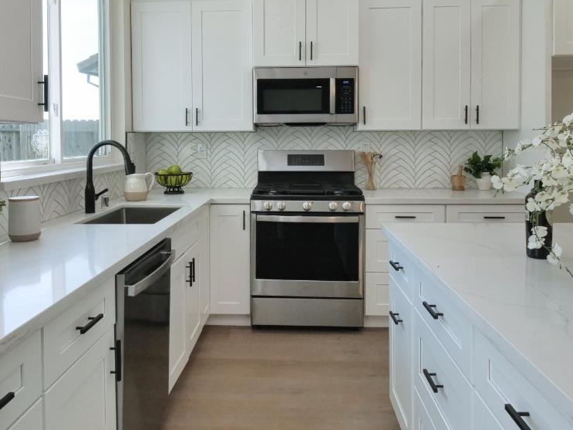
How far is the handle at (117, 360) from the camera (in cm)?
150.0
